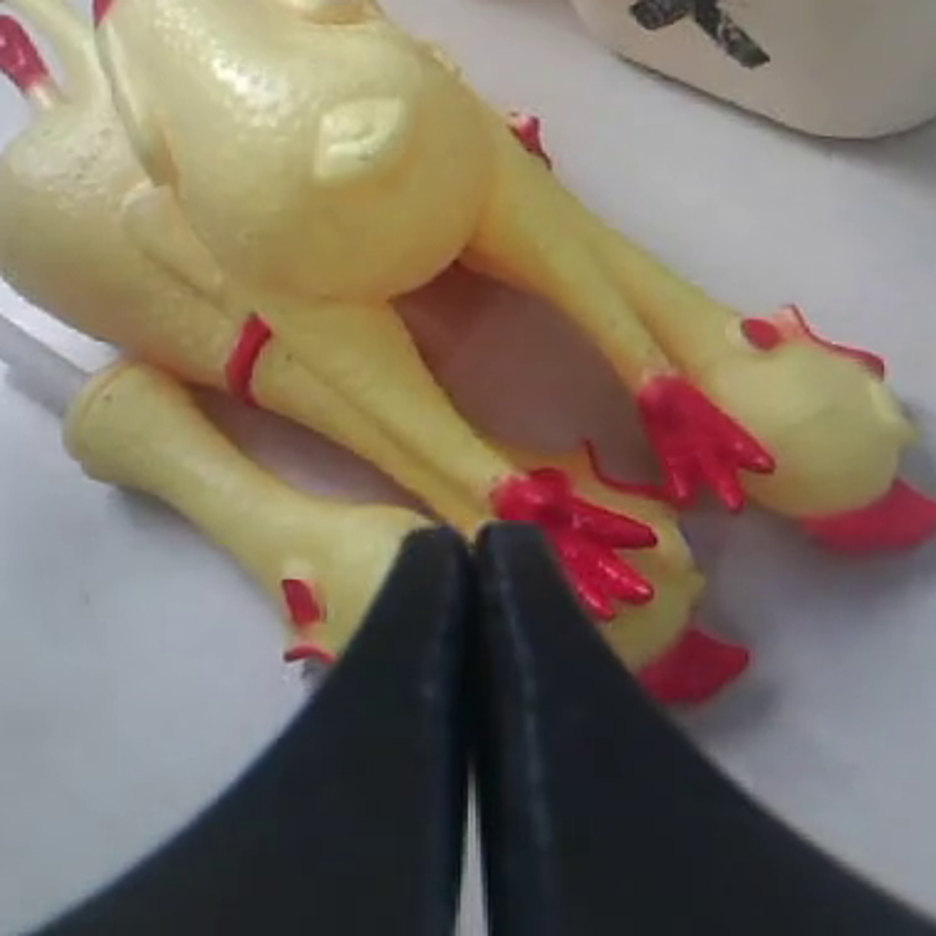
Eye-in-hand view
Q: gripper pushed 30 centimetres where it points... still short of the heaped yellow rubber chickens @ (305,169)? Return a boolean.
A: False
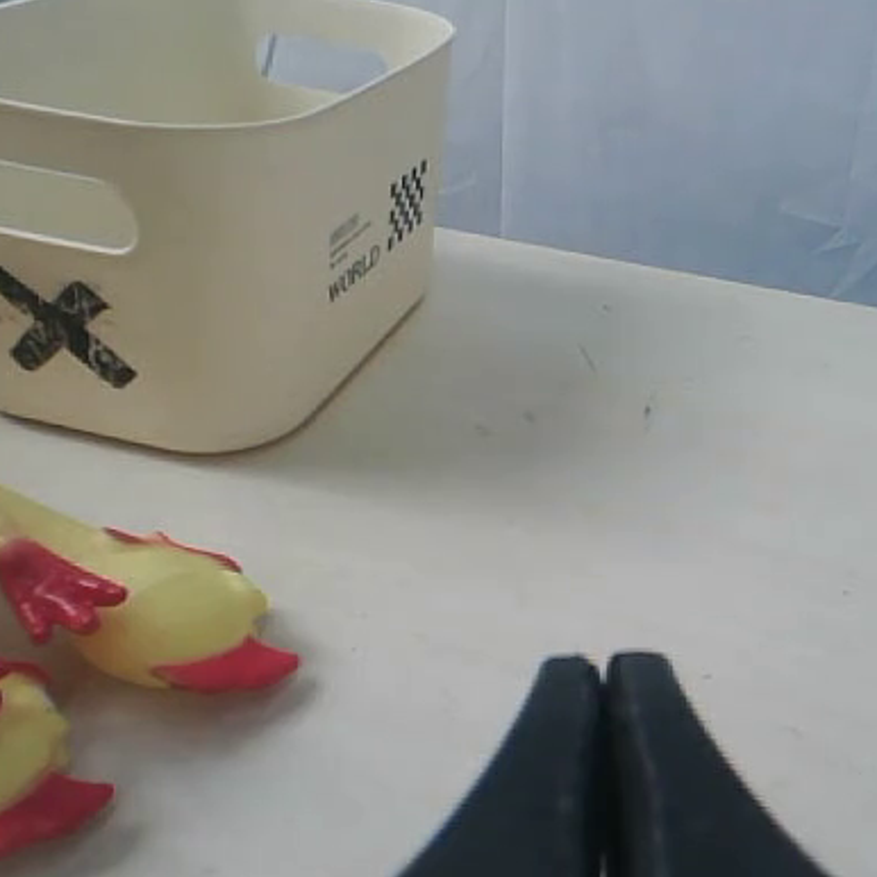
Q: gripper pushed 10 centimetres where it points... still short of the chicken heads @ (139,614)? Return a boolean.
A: True
